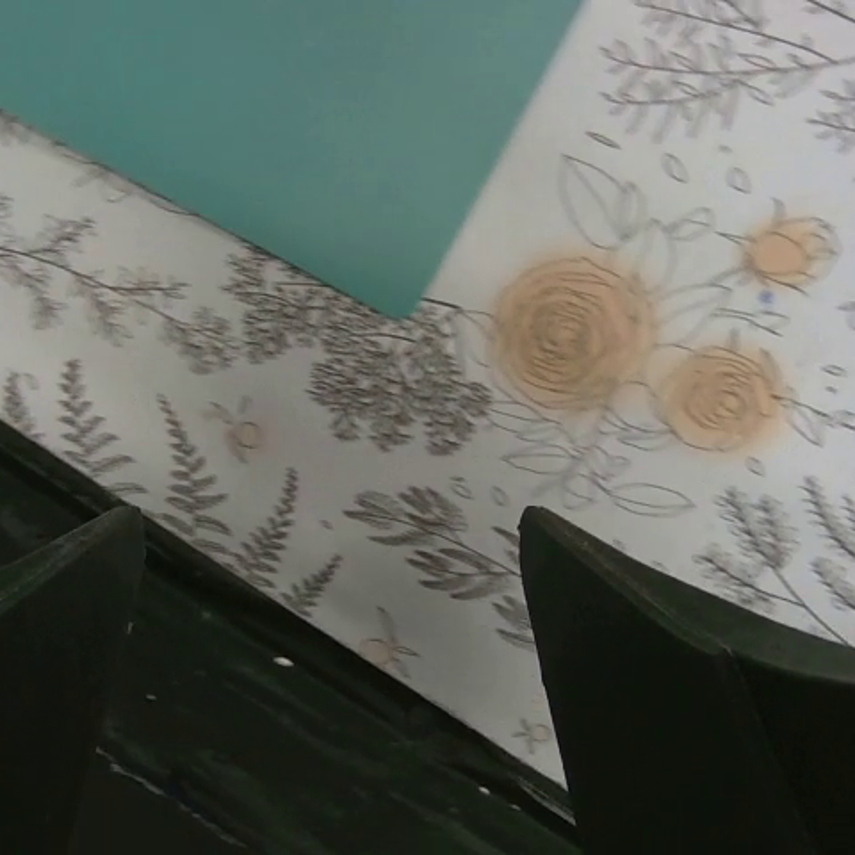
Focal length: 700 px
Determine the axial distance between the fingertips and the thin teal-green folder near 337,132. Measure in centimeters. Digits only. 9.6
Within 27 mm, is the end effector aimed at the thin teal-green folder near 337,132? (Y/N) N
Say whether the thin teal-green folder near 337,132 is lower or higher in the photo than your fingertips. higher
